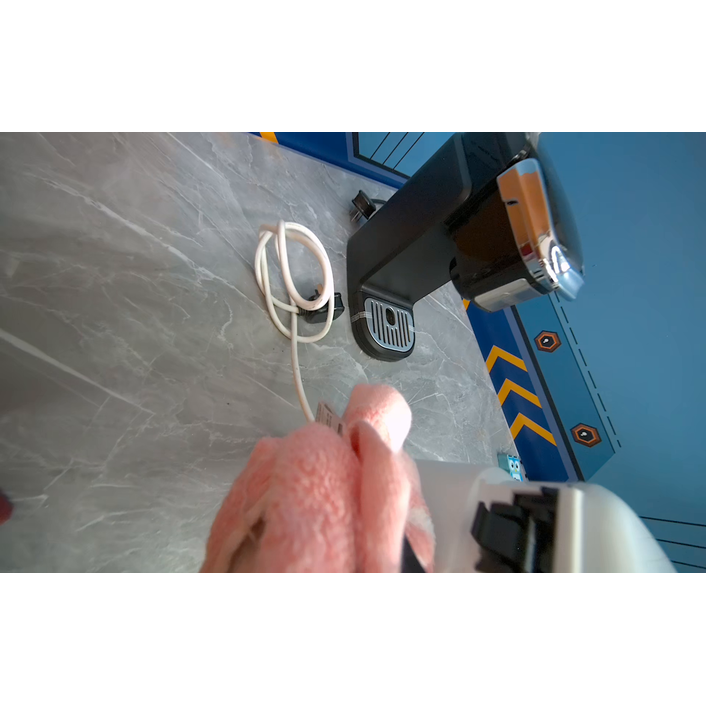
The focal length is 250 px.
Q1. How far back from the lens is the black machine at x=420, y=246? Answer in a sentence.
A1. It's about 292 mm away.

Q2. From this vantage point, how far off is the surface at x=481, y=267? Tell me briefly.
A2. Somewhere near 237 mm.

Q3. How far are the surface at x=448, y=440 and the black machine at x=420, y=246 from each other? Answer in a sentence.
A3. The distance is about 301 mm.

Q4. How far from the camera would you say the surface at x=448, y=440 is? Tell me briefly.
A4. Depth: 418 mm.

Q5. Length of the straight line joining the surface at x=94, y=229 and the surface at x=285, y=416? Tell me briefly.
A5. ~231 mm

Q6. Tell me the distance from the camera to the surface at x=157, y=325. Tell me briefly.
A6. Looks like 221 mm.

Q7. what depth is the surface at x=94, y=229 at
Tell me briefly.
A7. Maybe 213 mm.

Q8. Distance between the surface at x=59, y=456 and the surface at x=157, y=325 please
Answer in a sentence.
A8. They're about 107 mm apart.

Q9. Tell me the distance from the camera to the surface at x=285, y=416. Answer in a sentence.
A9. The depth is 265 mm.

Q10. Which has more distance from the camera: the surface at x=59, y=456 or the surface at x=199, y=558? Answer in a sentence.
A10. The surface at x=59, y=456 is deeper.

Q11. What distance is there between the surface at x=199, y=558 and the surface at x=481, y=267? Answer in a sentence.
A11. It comes to 273 mm.

